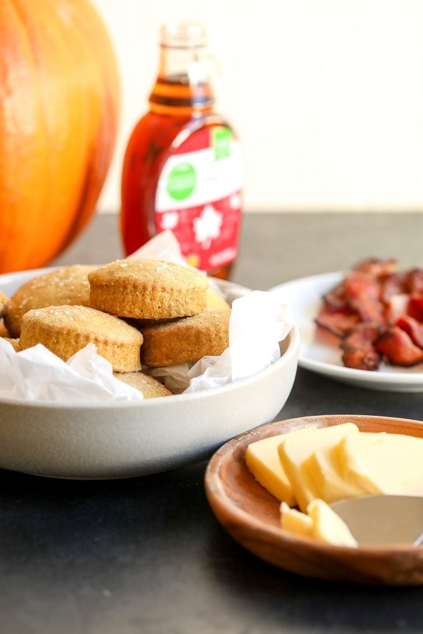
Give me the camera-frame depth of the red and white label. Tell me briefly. 94.8 cm.
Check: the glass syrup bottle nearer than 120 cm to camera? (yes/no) Yes
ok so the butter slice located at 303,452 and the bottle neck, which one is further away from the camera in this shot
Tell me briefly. The bottle neck, it's more distant.
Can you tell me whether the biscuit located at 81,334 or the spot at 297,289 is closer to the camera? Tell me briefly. Going with the biscuit located at 81,334.
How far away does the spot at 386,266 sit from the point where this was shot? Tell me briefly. Around 99.4 cm.
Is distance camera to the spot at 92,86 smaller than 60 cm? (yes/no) No
